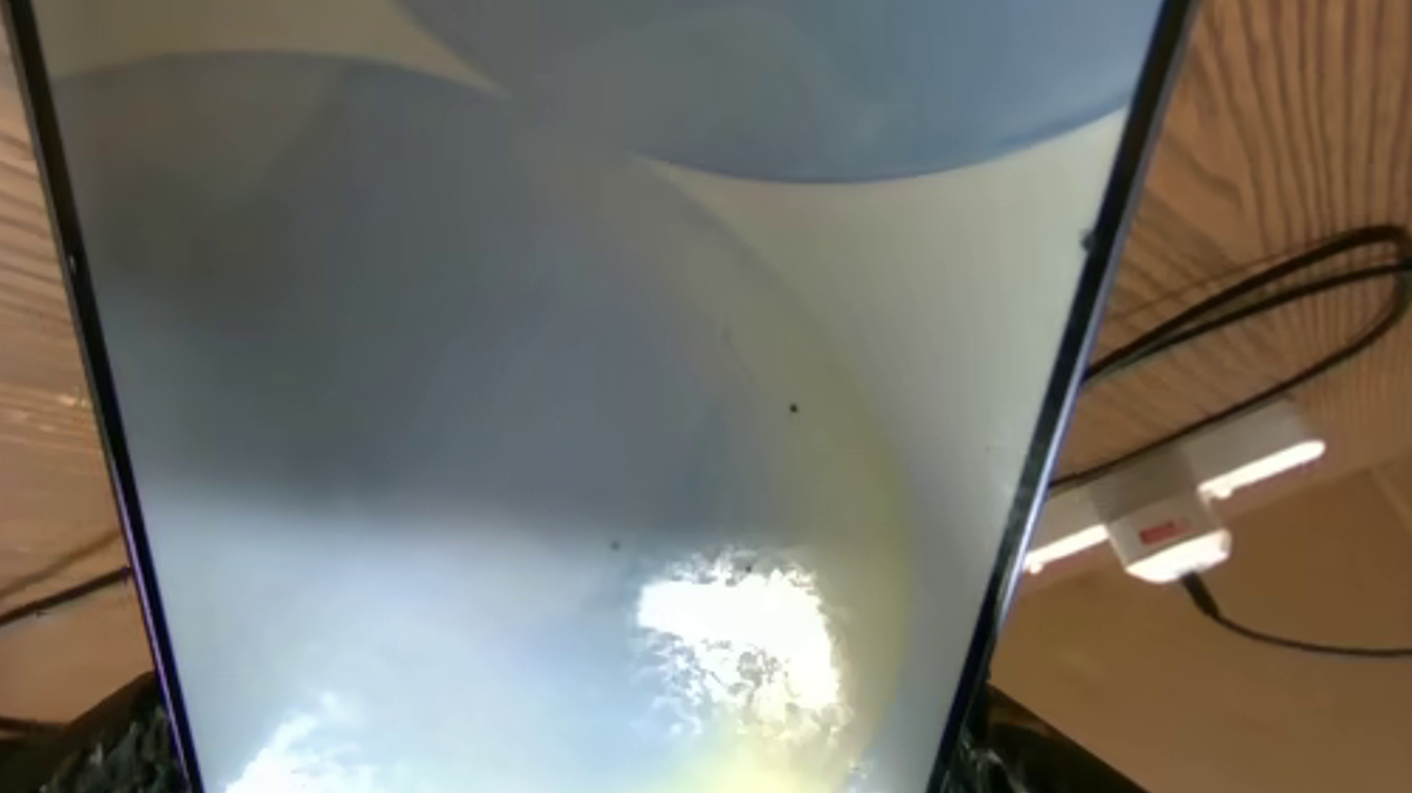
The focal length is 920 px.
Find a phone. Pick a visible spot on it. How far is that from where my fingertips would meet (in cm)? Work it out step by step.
Where the fingertips would meet: pixel (573, 723), depth ≈ 9.5 cm
Phone: pixel (588, 196), depth ≈ 6.3 cm
Ahead = object depth - fingertip depth = 6.3 - 9.5 = -3.2 cm
Right of the fingertips ≈ 0.1 cm
Down from the fingertips ≈ -4.8 cm
Straight-line distance = √(ahead² + right² + down²) = √((-3.2)² + 0.1² + (-4.8)²) = 5.8 cm
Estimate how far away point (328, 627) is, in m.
0.08
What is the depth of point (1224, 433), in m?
0.47
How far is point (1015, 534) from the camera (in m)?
0.07
